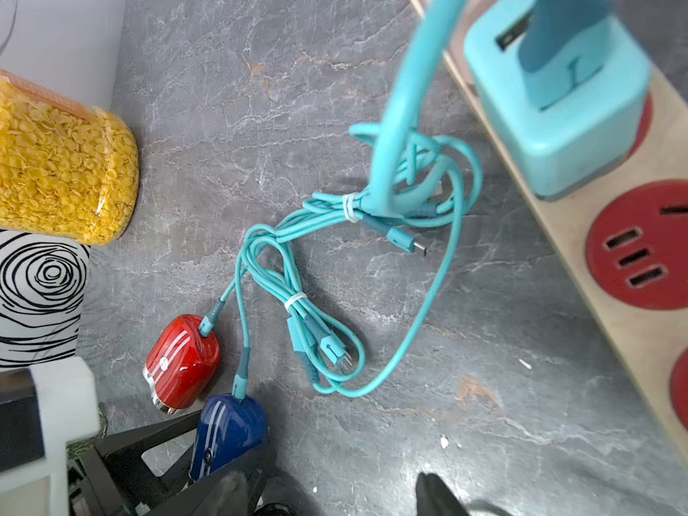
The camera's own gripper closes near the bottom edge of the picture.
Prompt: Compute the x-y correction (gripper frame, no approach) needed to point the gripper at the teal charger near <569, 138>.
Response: 5.4 cm right, 8.4 cm up

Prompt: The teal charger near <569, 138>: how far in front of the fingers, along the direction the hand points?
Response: 2.2 cm

